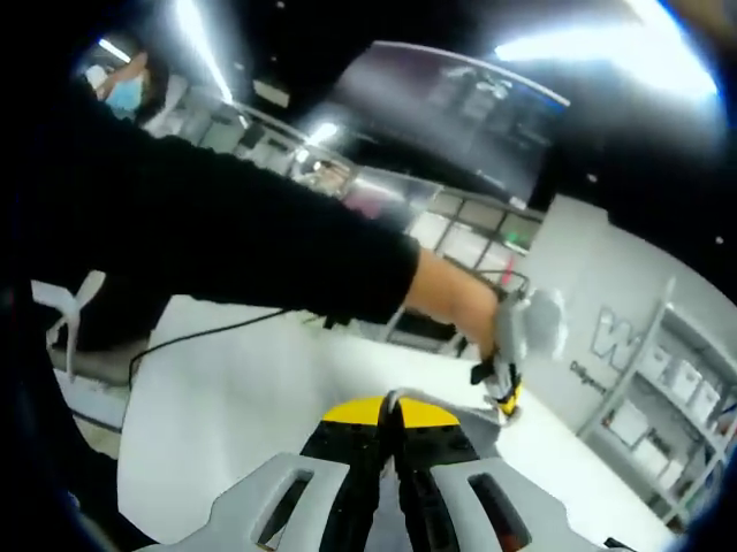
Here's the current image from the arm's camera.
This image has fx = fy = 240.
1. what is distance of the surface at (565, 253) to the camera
214.2 cm, roughly.
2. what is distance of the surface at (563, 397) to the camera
179.5 cm, roughly.
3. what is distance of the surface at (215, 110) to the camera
316.1 cm, roughly.
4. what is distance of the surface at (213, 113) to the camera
316.9 cm, roughly.
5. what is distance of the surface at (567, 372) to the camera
186.5 cm, roughly.
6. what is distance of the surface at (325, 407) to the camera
29.0 cm, roughly.
